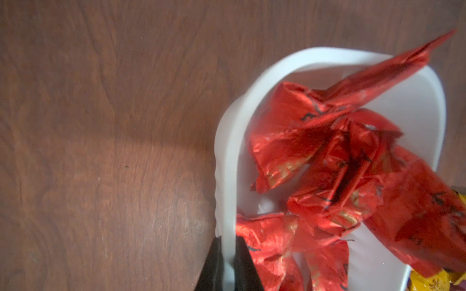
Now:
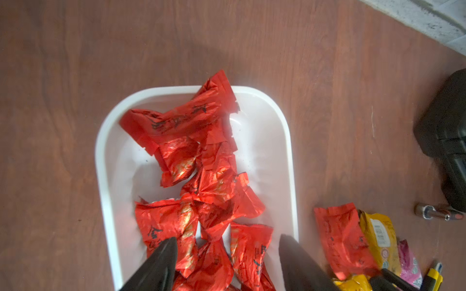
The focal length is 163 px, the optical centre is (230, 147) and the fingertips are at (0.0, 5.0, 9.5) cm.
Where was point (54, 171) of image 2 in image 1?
[94, 102]
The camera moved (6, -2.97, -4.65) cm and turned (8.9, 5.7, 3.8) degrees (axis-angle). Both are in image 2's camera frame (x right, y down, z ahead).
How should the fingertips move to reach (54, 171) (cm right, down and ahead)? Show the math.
In image 1: (94, 102)
Lens distortion: small, but non-square pixels can throw off triangulation
Depth: about 16.3 cm
Right of the camera = (x - centre x) * depth / focal length = (54 - 230) * 16.3 / 163 = -17.6 cm
Down from the camera = (y - centre y) * depth / focal length = (171 - 147) * 16.3 / 163 = 2.4 cm
From the fingertips = (right, down, depth) - fingertips = (-17.6, 2.4, 16.3) - (0.0, 5.0, 9.5) = (-17.6, -2.6, 6.8) cm
Between the fingers? no
